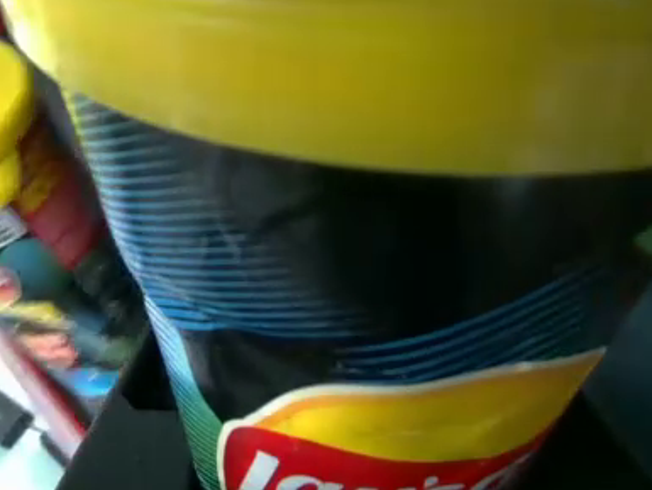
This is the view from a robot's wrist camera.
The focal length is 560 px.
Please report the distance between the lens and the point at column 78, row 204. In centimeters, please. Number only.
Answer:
19.3
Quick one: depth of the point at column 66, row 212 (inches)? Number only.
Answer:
7.5
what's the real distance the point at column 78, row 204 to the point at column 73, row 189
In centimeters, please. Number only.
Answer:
0.7
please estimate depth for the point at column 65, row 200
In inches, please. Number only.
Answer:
7.4
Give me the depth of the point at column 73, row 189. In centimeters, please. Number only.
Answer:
18.9
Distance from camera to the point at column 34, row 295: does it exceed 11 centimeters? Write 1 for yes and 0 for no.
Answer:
1
